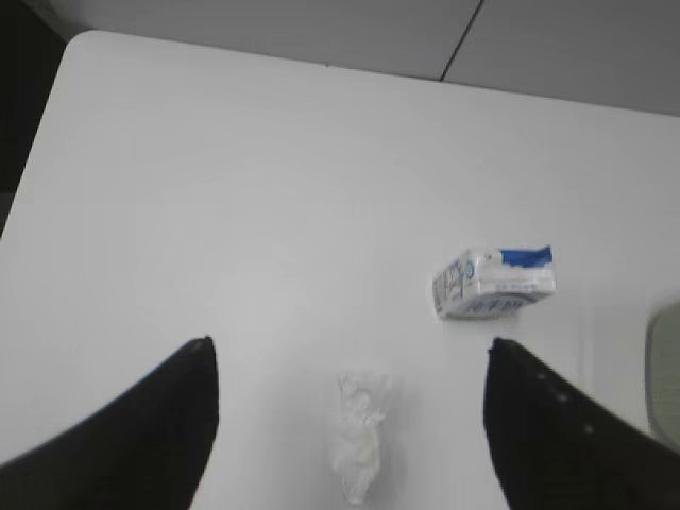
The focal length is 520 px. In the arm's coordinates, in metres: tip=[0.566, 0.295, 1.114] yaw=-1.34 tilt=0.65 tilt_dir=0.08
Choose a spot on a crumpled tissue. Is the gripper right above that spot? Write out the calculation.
Crumpled tissue: pixel (361, 446)
Spot straight below the gripper: (299, 381)
Error right in the image ≈ 0.050 m
Error up in the image ≈ -0.050 m
Image right, in the arm's axes = (cos(yaw), sin(yaw)) = (cos(-1.34), sin(-1.34)) = (0.229, -0.973)
Image up, in the arm's axes = (-sin(yaw), cos(yaw)) = (0.973, 0.229)
Move = error right · image right + error up · image up = 0.050 · (0.229, -0.973) + (-0.050) · (0.973, 0.229) = (-0.037, -0.060) m
Target = tip + move = (0.566, 0.295) + (-0.037, -0.060) = (0.529, 0.235) m
Length of the move = √((-0.037)² + (-0.060)²) = 0.070 m
Lined up (within 0.02 m)? 0.070 ≥ 0.02, so no
